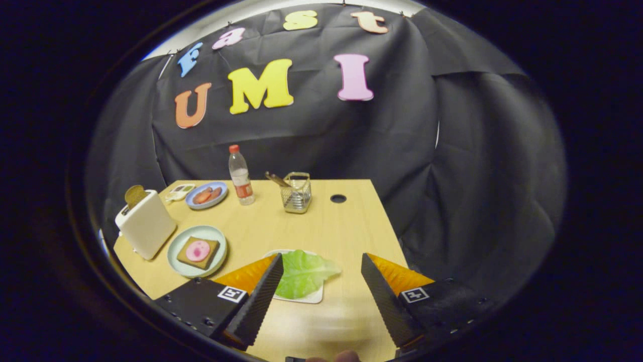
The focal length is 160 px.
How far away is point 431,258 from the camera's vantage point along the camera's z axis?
2.095ft

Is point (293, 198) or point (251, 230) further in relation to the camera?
point (293, 198)

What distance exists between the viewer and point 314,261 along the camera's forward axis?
0.294m

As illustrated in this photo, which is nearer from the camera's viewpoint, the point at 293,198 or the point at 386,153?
the point at 293,198

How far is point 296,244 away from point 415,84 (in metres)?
0.919

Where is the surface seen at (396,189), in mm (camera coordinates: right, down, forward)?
(398, 35, 858)

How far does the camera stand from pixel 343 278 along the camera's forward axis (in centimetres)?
26.4

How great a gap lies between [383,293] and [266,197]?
1.929ft

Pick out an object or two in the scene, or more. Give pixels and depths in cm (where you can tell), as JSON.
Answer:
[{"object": "white toaster", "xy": [146, 224]}, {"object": "green lettuce leaf", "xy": [304, 272], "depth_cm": 26.8}, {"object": "red cap", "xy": [234, 149], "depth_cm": 45.5}, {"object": "pale green plate", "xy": [176, 257]}, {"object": "white tray", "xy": [310, 298], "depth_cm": 21.6}, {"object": "table", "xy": [326, 225], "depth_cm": 43.1}]

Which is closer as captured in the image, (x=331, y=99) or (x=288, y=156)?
(x=331, y=99)

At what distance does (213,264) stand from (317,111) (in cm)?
78.2

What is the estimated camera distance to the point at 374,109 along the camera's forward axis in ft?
2.245

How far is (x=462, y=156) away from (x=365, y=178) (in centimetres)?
52.9

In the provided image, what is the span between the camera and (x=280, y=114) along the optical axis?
708 millimetres

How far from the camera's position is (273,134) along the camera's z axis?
2.458 ft

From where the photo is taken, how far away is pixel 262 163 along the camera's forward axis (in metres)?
0.813

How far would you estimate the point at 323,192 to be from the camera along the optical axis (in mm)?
620

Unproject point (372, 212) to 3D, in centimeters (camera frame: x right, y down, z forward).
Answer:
(14.2, 10.1, 47.9)
